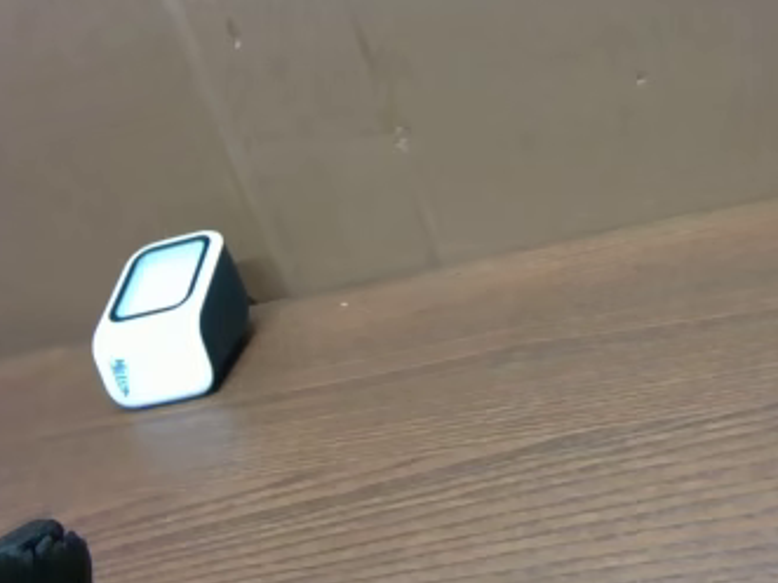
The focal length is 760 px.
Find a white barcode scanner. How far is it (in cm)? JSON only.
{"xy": [170, 332], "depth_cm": 54.7}
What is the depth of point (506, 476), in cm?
39.3
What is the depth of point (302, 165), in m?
0.642
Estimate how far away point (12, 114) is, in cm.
66.1
